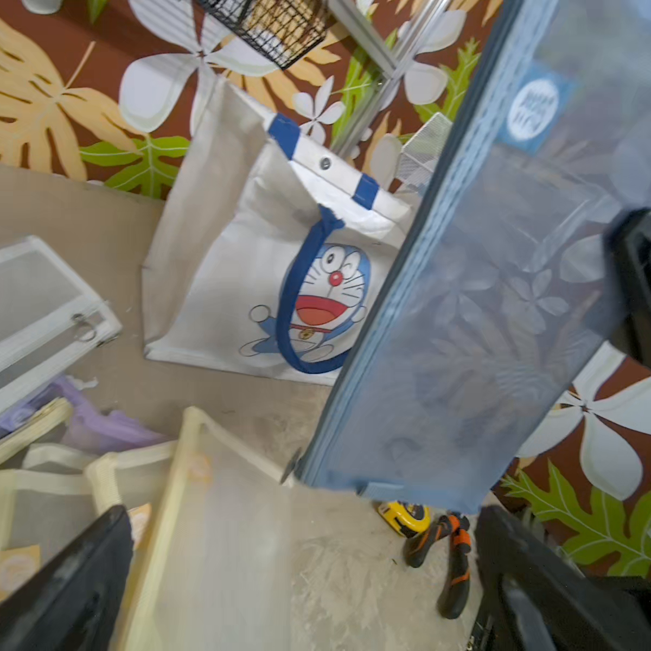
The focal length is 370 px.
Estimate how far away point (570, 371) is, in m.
0.172
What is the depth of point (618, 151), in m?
0.125
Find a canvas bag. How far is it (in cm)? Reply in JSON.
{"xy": [277, 222], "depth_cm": 32.8}
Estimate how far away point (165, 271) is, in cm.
42.9
